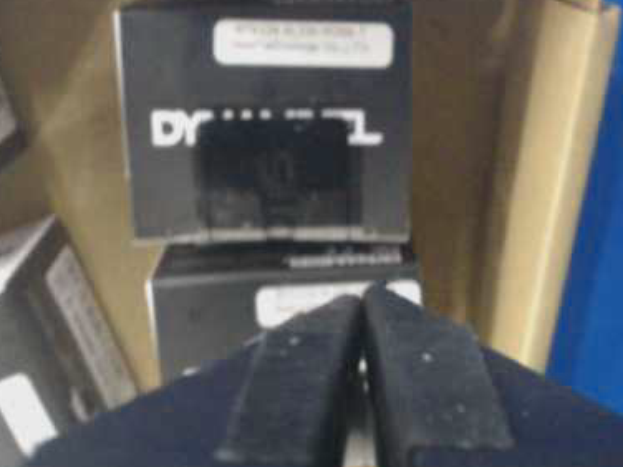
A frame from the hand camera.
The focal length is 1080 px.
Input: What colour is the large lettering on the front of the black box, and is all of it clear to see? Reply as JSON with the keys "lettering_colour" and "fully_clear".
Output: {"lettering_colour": "white", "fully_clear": false}
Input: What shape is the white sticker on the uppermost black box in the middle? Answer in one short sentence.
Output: It is a rectangle with rounded corners.
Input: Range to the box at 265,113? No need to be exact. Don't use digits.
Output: eight inches
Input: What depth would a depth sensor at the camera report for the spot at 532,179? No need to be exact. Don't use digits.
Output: nine inches
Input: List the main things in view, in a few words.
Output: Black boxes, a cardboard carton, dark gripper fingers, a blue surface
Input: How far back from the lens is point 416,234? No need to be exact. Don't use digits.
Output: eleven inches
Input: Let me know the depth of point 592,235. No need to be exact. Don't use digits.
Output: eleven inches
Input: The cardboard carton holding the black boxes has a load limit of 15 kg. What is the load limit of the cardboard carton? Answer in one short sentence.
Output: The cardboard carton's load limit is 15 kg.
